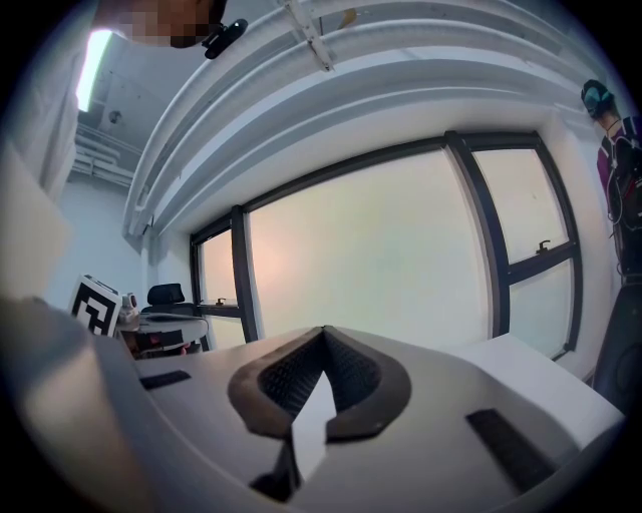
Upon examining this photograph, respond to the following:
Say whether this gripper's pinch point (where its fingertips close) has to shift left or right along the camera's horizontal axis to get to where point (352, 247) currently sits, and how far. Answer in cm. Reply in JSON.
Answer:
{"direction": "right", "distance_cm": 19.2}

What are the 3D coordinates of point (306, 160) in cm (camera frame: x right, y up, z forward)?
(-10.4, 59.1, 87.8)

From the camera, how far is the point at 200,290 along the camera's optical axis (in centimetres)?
149.5

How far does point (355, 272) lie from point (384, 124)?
864 mm

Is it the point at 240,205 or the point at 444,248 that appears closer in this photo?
the point at 444,248

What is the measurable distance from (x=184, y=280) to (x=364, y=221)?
2023 mm

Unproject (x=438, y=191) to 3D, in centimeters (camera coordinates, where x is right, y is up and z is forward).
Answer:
(70.4, 37.4, 75.3)

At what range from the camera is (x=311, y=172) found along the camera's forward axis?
101.0cm

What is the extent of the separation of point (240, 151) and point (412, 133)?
1.161 metres

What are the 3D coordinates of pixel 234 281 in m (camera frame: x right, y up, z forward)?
(-0.820, -0.257, 1.280)

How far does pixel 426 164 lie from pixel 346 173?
0.541 meters

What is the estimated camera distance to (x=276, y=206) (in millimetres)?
1182

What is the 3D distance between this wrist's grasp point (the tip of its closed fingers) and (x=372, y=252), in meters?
0.838

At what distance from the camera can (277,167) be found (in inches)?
34.99

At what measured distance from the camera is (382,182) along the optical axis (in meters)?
0.889

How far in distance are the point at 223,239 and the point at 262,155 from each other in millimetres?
974

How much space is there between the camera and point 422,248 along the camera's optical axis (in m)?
0.777

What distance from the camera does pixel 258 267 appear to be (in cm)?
119.9

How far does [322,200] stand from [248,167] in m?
0.543

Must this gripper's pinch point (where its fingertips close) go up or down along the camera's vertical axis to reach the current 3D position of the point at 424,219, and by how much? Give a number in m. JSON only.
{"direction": "up", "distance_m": 0.249}

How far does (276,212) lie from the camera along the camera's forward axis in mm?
1175

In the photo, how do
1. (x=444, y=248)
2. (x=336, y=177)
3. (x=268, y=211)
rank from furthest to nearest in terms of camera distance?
1. (x=268, y=211)
2. (x=336, y=177)
3. (x=444, y=248)

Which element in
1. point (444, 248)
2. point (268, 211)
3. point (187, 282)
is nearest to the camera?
point (444, 248)

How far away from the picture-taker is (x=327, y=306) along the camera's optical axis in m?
0.963

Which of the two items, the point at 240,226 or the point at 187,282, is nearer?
the point at 240,226

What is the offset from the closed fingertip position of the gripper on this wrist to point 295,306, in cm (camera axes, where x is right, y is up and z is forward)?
(-19.0, -32.7, 94.3)
